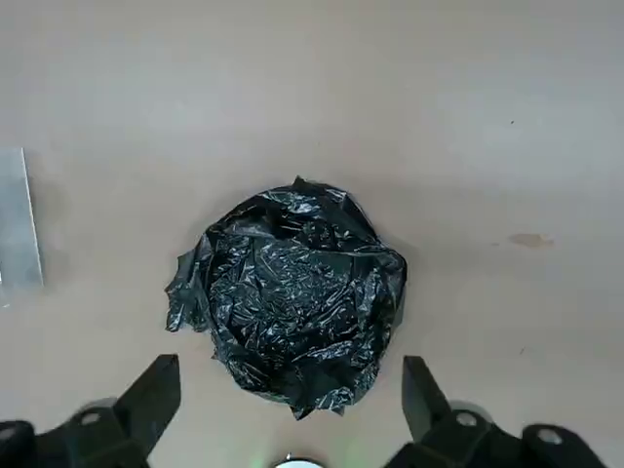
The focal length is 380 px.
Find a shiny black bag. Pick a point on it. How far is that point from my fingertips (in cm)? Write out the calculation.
Where the fingertips would meet: at (293, 362), depth ≈ 15.6 cm
Shiny black bag: at (293, 285), depth ≈ 62.4 cm
Ahead = object depth − fingertip depth = 62.4 − 15.6 = 46.8 cm
Right of the fingertips ≈ -2.4 cm
Down from the fingertips ≈ 2.5 cm
Distance = √(ahead² + right² + down²) = √(46.8² + (-2.4)² + 2.5²) = 46.9 cm
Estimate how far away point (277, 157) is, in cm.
58.2
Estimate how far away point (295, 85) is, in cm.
55.7
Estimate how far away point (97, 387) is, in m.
0.677
